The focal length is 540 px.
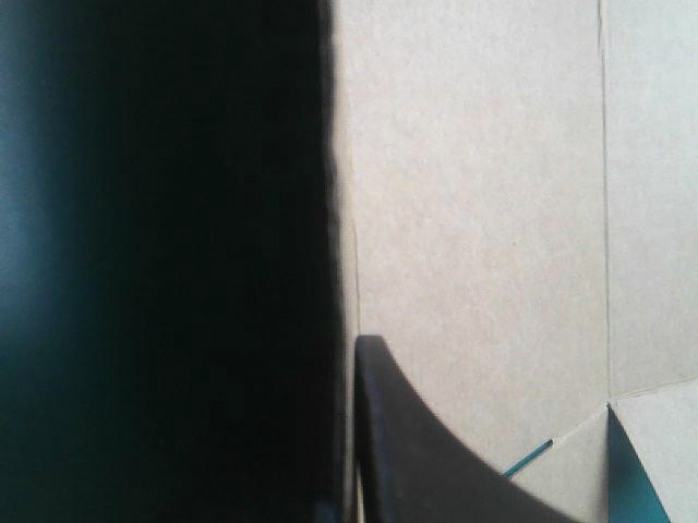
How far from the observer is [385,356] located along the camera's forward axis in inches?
4.12

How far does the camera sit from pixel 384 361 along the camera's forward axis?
0.103 metres

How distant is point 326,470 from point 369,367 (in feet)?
0.101

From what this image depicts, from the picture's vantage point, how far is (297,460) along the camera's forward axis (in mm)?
72

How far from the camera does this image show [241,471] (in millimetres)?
70

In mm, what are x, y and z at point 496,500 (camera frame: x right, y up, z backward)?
(17, -30, -61)

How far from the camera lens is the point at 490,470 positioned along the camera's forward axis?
69 mm

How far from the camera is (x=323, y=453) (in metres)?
0.074

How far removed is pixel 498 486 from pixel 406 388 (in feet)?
0.096

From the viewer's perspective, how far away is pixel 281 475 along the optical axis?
68mm

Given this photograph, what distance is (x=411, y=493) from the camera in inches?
2.49

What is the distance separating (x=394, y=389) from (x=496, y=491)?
30 mm

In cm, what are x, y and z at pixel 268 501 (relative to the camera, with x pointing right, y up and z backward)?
(-0.9, -3.0, -6.2)

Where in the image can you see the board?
[480,218]
